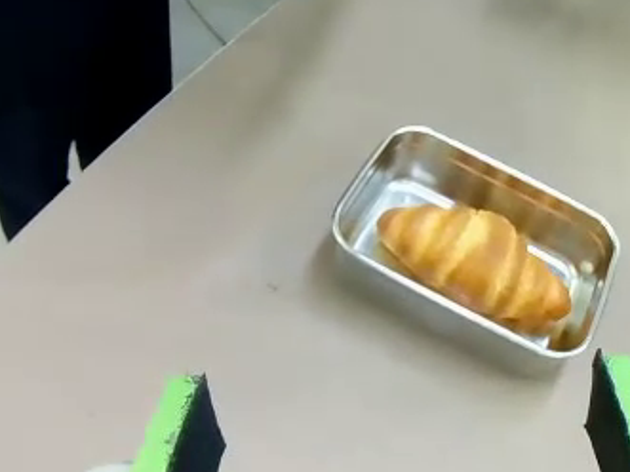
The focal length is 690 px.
Measure longest side of the croissant at (467, 254). (Unit: mm) A rough figure will do.
Answer:
At its longest, the croissant at (467, 254) measures roughly 143mm.
In three-dimensional space, how far apart are the croissant at (467, 254) and the shiny rectangular steel tub at (419, 168)? (Unit: mm) A rough figure will do.
Answer:
Measured point to point, the croissant at (467, 254) and the shiny rectangular steel tub at (419, 168) are 83mm apart.
